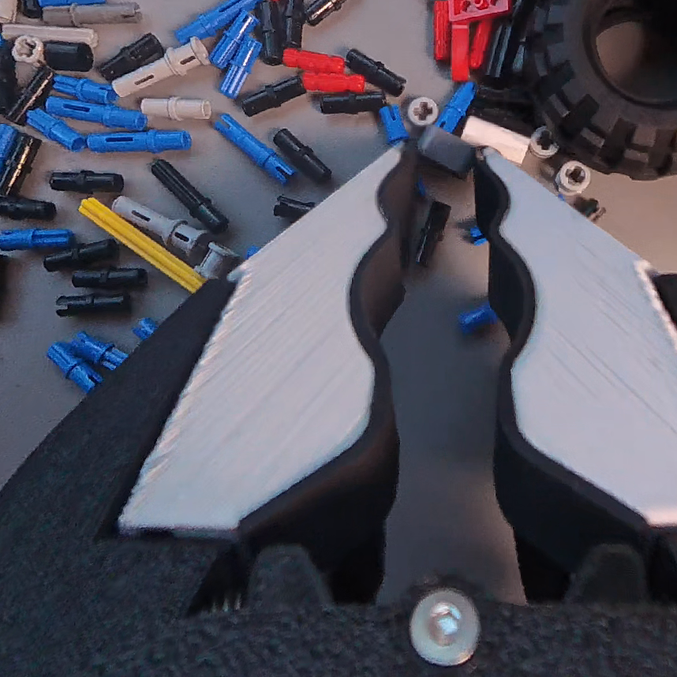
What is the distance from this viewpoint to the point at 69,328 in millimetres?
171

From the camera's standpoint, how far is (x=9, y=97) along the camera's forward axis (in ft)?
0.555

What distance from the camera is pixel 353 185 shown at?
4.60 inches

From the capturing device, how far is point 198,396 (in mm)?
83

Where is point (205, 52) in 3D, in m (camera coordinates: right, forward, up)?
(-0.033, 0.160, 0.074)

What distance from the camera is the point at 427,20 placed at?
0.493ft

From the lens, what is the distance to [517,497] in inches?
3.02

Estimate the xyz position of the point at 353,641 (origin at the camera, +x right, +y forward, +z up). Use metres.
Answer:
(0.002, 0.057, -0.023)

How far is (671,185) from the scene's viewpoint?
0.141 metres

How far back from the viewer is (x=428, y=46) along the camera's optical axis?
0.151m

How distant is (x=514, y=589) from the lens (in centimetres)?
15.3
